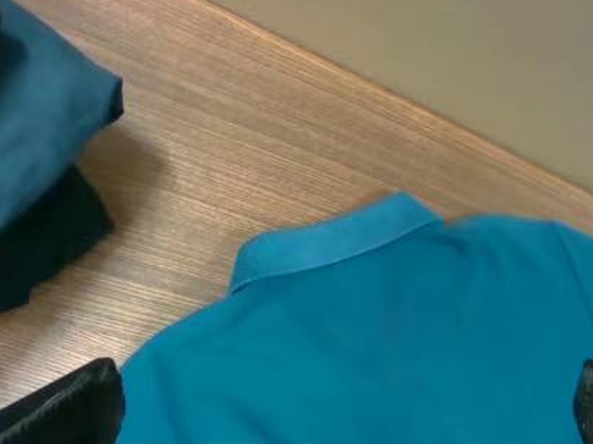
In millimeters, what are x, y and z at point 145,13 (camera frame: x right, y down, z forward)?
(-123, -171, 398)

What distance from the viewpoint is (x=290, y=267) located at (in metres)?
0.347

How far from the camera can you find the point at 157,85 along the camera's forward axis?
0.377 metres

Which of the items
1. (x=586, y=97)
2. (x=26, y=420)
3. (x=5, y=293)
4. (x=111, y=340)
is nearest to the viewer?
(x=26, y=420)

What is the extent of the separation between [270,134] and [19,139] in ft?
0.614

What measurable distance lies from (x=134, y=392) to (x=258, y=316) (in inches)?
3.42

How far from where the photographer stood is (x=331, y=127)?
406mm

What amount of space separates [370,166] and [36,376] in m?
0.277

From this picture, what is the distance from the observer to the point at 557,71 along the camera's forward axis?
358 mm

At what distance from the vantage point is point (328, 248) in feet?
1.187

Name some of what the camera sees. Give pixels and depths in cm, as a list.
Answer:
- collar (322, 245): 36.1 cm
- blue fabric (439, 346): 35.3 cm

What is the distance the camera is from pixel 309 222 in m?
0.367

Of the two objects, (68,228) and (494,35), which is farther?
(494,35)

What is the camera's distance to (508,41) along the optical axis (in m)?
0.351

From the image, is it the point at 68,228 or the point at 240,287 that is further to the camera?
the point at 240,287

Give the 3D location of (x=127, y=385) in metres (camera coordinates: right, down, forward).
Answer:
(-0.100, 0.098, 0.294)

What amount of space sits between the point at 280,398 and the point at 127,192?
17.4 centimetres

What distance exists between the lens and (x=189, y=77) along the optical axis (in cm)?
38.8
